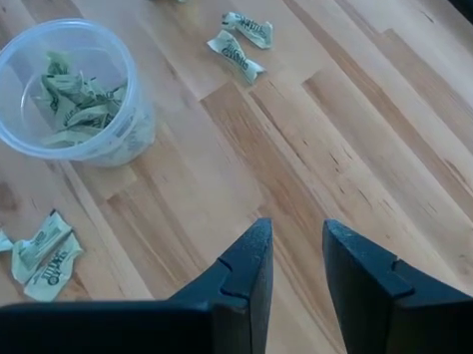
If a divider were set up midway between the green-and-white packet near (51, 277) and the twisted packet near (224, 44), which compartment would the twisted packet near (224, 44) end up in, from the camera's view: left or right?

right

Asked to hand over the right-hand one of the two as seen in the picture, which would you give, the green-and-white packet near (51, 277) or the twisted packet near (224, 44)?

the twisted packet

